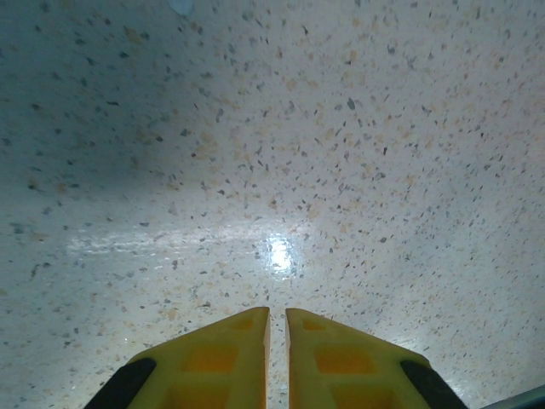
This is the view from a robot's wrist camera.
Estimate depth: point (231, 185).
5.1 inches
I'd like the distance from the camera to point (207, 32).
4.2 inches
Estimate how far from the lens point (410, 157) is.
6.2 inches
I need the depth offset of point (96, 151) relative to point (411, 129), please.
-1.7 inches
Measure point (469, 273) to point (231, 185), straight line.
6.8 inches
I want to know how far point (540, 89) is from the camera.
6.7 inches
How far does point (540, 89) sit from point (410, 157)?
3.3 inches
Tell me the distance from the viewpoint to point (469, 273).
8.3 inches
